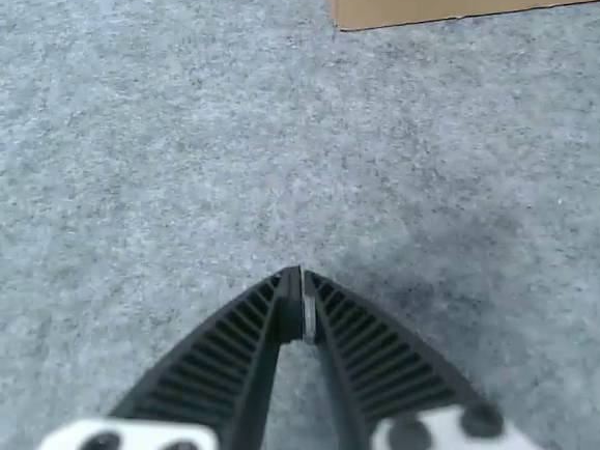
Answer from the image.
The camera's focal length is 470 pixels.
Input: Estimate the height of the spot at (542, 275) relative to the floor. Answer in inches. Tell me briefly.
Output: Relative to the floor, the height of the spot at (542, 275) is 0.0 inches.
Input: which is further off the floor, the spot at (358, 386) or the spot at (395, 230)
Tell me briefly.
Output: The one that's higher is the spot at (358, 386).
